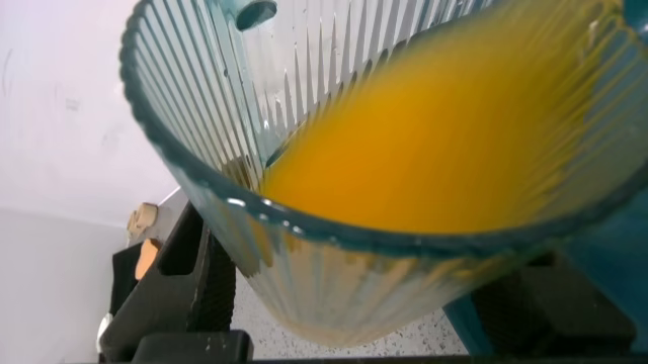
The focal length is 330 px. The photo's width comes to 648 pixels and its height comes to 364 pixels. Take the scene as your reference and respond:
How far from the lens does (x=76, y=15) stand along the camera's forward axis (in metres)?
0.415

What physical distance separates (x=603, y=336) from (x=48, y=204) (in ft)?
3.565

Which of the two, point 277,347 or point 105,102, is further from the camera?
point 105,102

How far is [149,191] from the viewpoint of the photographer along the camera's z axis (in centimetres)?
83.1

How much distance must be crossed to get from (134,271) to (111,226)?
0.723ft

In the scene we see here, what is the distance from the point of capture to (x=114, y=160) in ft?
2.280

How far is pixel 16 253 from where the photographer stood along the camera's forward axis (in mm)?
823

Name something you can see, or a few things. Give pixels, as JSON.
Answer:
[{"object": "liquid", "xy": [435, 152]}, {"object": "cup", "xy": [334, 293]}]

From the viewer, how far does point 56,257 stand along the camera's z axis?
2.925ft

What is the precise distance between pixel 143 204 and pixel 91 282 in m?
0.314

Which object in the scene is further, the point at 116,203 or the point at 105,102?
the point at 116,203

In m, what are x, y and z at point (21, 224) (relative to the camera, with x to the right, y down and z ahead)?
(-0.765, 0.114, 0.837)

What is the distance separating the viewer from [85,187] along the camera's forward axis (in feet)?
2.566

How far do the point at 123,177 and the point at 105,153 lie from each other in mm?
104

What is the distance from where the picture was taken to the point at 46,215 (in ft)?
2.893

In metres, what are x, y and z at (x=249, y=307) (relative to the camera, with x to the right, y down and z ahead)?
(-0.086, 0.160, 0.411)

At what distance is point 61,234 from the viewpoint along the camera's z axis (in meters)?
0.907

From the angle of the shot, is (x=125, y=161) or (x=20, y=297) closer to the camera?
(x=125, y=161)
